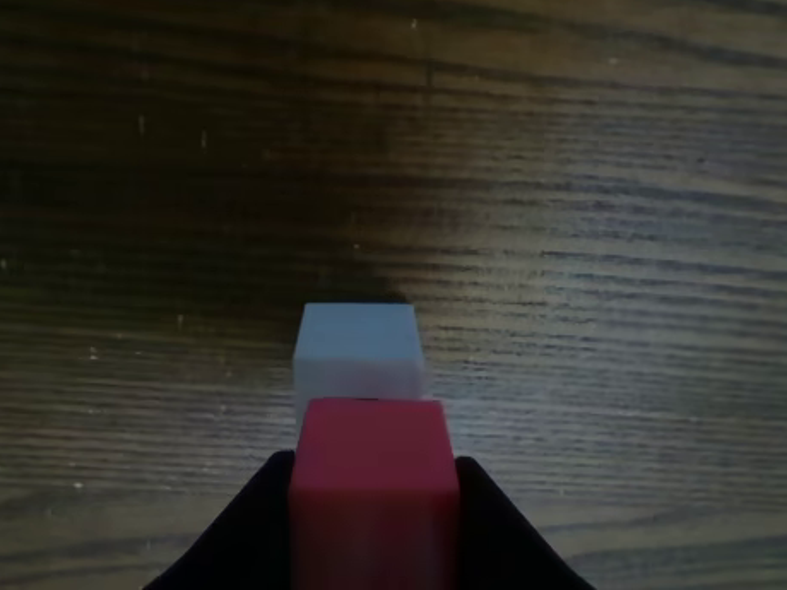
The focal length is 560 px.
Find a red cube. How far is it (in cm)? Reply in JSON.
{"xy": [375, 477], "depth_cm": 8.3}
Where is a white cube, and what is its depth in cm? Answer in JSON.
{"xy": [356, 349], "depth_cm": 11.5}
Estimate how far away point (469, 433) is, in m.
0.146
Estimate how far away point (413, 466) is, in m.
0.086
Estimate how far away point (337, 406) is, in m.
0.100
